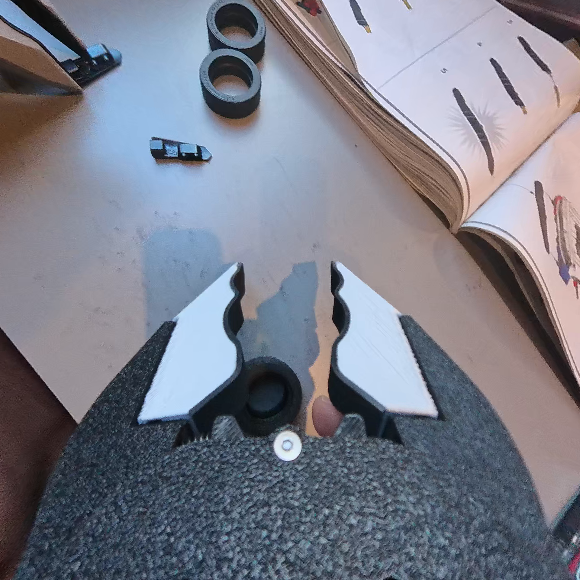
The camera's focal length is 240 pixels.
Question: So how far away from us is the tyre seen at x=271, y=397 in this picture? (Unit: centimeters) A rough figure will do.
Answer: 16 cm

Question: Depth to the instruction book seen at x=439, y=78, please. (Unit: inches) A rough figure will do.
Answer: 7 in

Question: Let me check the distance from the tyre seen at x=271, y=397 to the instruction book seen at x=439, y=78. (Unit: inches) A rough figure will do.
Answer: 11 in

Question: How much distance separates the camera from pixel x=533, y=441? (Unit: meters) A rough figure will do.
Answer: 0.19 m

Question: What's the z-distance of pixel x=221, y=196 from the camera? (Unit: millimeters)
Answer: 174 mm

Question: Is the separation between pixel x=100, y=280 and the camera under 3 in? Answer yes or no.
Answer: no

